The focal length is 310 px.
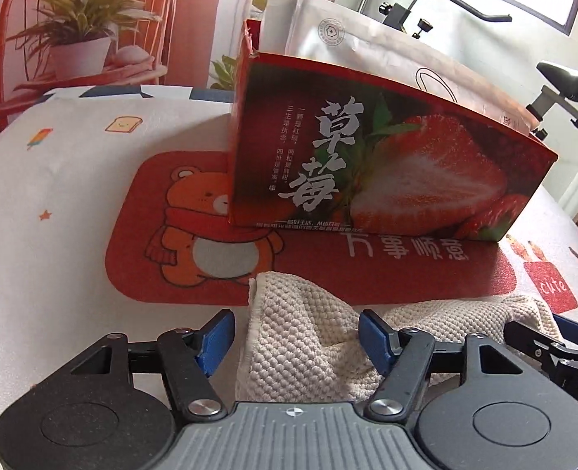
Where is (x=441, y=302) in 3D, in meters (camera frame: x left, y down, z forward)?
(-0.104, 0.046, 0.187)

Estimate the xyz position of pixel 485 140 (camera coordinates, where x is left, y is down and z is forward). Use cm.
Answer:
(-15.4, -7.6, 19.9)

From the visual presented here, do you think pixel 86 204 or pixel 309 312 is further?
pixel 86 204

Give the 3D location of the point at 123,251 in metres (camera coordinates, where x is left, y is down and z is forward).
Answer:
(0.117, 0.011, 0.195)

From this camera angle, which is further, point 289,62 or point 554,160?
point 554,160

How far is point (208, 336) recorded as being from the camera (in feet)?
0.34

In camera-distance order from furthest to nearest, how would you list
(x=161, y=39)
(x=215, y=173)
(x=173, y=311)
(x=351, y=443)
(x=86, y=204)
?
(x=161, y=39) > (x=215, y=173) > (x=86, y=204) > (x=173, y=311) > (x=351, y=443)

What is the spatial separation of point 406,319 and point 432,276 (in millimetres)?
93

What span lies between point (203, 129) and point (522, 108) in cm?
35.3

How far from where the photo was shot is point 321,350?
0.453 ft

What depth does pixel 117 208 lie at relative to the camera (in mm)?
223

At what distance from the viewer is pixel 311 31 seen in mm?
156

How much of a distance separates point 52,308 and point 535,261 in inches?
19.12

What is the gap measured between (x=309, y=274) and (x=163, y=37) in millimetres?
681

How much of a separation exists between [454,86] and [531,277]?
23.6cm

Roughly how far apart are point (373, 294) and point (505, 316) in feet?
0.35

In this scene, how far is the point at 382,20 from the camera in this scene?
1.13m

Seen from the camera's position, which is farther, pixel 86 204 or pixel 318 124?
pixel 86 204

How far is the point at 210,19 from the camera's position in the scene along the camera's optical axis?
604mm

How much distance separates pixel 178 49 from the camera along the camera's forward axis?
2.037 ft

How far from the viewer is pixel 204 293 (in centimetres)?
18.7

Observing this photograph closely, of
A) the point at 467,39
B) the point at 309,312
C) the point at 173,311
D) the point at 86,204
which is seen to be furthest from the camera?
the point at 467,39

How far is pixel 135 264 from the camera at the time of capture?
191 mm
